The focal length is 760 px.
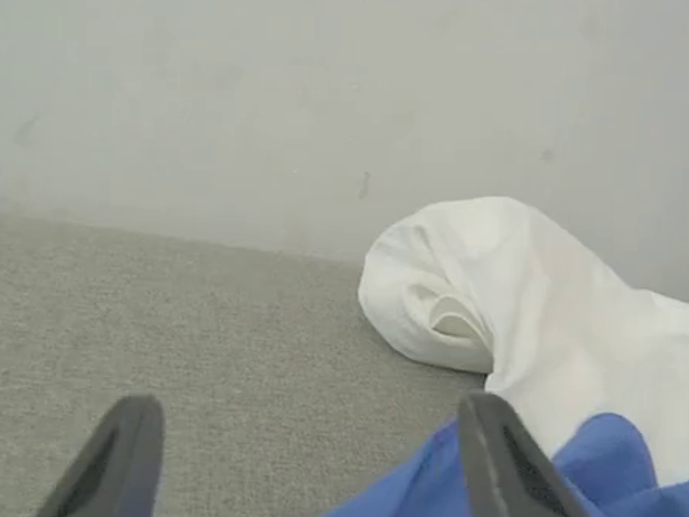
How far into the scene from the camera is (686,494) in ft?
0.722

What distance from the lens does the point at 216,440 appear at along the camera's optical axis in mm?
256

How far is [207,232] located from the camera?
0.561 meters

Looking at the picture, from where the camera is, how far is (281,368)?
12.02 inches

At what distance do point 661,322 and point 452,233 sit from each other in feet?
0.337

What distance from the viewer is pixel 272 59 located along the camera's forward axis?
1.649 feet

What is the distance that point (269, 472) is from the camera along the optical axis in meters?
0.248

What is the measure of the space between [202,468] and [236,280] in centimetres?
14.0

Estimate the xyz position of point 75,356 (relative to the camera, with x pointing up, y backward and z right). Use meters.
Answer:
(-0.037, -0.282, -0.101)

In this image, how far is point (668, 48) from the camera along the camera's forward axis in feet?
1.746

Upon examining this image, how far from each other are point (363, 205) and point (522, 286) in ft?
0.877

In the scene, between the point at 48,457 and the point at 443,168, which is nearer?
the point at 48,457

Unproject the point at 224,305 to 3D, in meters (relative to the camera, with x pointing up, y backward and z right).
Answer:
(-0.022, -0.343, -0.055)

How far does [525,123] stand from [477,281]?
0.878ft

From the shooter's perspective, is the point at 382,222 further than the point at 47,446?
Yes

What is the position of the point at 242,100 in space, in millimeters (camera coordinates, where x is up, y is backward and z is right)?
(104, -513, -69)

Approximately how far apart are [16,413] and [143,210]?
312 mm

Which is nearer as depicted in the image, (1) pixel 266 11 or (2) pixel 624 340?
(2) pixel 624 340

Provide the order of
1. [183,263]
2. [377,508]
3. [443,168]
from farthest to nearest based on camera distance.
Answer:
[443,168]
[183,263]
[377,508]

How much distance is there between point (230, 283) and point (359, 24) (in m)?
0.218

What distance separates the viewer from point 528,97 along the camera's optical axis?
21.21 inches

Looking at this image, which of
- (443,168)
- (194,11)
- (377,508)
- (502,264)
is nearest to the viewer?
(377,508)

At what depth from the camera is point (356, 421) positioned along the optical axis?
284 millimetres
